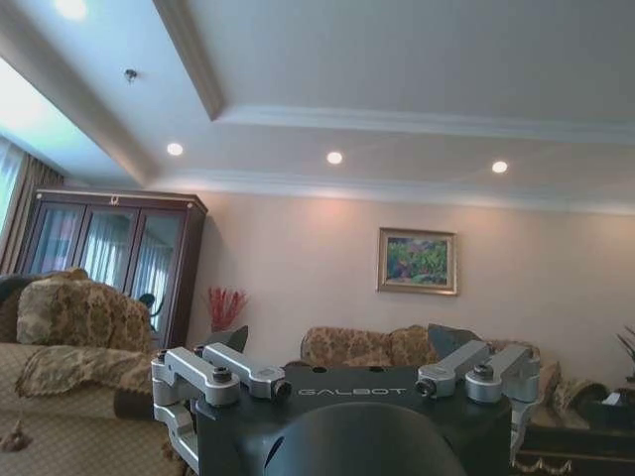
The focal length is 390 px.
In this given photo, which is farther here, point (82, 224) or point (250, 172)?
point (250, 172)

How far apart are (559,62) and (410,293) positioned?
2.142 meters

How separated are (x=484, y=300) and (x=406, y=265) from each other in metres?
0.798

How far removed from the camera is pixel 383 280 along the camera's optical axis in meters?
3.723

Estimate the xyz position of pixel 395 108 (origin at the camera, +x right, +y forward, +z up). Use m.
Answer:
(0.593, 3.006, 1.046)

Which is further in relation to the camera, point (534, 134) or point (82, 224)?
point (82, 224)

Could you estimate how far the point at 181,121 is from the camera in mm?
3164

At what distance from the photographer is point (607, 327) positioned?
356.3 cm

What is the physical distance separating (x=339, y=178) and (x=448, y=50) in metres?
1.776

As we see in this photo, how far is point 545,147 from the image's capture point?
10.328 feet

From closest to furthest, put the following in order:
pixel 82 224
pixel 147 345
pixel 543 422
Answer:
pixel 543 422, pixel 147 345, pixel 82 224

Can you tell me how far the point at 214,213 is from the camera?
395.3 centimetres

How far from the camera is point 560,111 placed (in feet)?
9.503

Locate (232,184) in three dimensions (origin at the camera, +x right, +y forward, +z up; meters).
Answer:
(-0.887, 4.030, 0.608)

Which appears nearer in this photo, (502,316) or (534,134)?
(534,134)

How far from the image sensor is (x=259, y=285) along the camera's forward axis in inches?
146.97

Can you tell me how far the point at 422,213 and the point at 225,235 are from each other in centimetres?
197.9

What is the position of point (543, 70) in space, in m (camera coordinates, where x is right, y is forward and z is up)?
(1.459, 2.509, 1.125)

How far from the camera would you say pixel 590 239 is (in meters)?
3.810

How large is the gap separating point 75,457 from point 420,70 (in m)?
2.737

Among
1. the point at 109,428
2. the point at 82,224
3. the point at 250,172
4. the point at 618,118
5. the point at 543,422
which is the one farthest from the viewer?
the point at 250,172

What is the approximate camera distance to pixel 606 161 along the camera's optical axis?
3.286m

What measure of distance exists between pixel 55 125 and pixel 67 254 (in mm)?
1120
